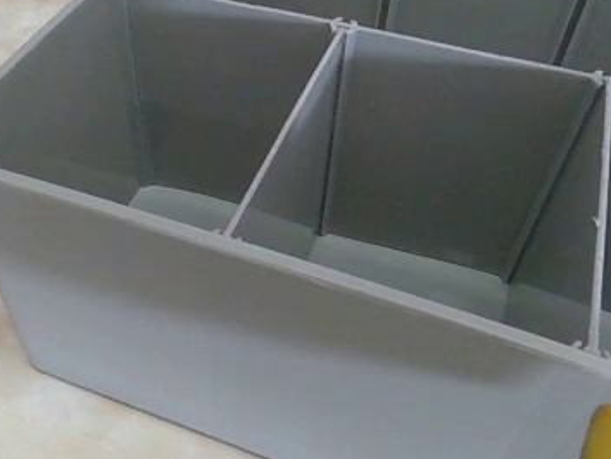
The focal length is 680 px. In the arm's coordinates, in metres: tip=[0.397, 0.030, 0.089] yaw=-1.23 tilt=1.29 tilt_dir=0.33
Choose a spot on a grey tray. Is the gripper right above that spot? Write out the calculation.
Grey tray: pixel (268, 356)
Where the gripper would land: below the image
Error right in the image ≈ 0.006 m
Error up in the image ≈ 0.032 m
Image right, in the arm's axes = (cos(yaw), sin(yaw)) = (cos(-1.23), sin(-1.23)) = (0.334, -0.942)
Image up, in the arm's axes = (-sin(yaw), cos(yaw)) = (0.942, 0.334)
Move = error right × image right + error up × image up = 0.006 × (0.334, -0.942) + 0.032 × (0.942, 0.334) = (0.032, 0.005) m
Goal = tip + move = (0.397, 0.030) + (0.032, 0.005) = (0.429, 0.035) m
Distance to move = √(0.032² + 0.005²) = 0.032 m
Lined up (within 0.02 m)? 0.032 ≥ 0.02, so no
